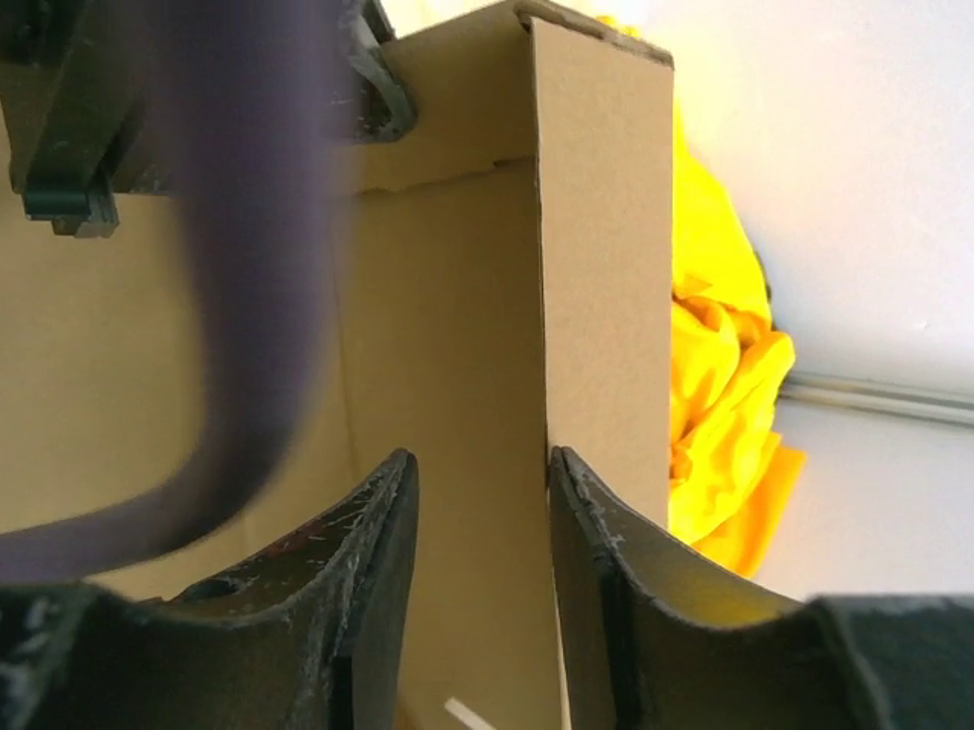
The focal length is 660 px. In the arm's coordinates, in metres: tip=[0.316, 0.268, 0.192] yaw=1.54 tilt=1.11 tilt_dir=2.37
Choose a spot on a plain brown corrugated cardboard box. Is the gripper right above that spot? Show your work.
Plain brown corrugated cardboard box: pixel (28, 414)
Spot straight below the gripper: (119, 382)
Gap right in the image ≈ -0.031 m
Gap up in the image ≈ -0.007 m
Image right, in the arm's axes = (cos(yaw), sin(yaw)) = (cos(1.54), sin(1.54)) = (0.031, 1.000)
Image up, in the arm's axes = (-sin(yaw), cos(yaw)) = (-1.000, 0.031)
Move = gap right × image right + gap up × image up = -0.031 × (0.031, 1.000) + (-0.007) × (-1.000, 0.031) = (0.006, -0.031) m
New position = tip + move = (0.316, 0.268) + (0.006, -0.031) = (0.322, 0.237) m
Length of the move = √(0.006² + (-0.031)²) = 0.032 m
Lined up (within 0.02 m)? 0.032 ≥ 0.02, so no
